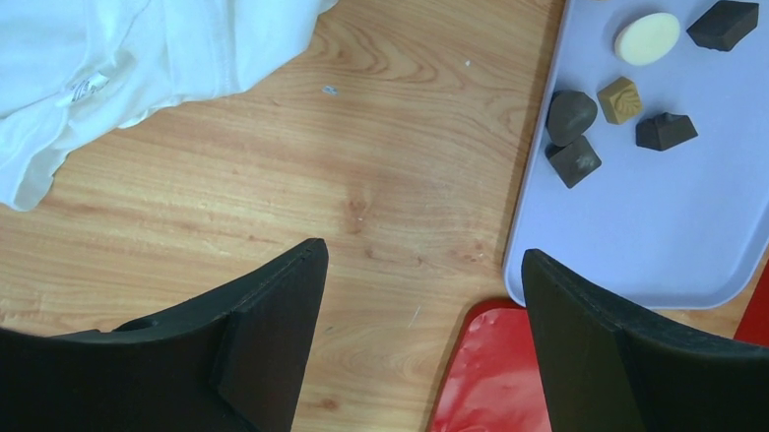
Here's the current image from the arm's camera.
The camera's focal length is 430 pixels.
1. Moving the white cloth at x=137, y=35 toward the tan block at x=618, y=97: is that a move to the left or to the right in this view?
right
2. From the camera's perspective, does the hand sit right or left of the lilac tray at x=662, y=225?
left
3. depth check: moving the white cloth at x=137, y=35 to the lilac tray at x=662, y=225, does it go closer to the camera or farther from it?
farther
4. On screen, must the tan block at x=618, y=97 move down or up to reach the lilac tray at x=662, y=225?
down
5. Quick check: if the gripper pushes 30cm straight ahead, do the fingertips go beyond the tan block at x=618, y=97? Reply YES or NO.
YES
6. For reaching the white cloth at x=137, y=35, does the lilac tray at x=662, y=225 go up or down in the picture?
up
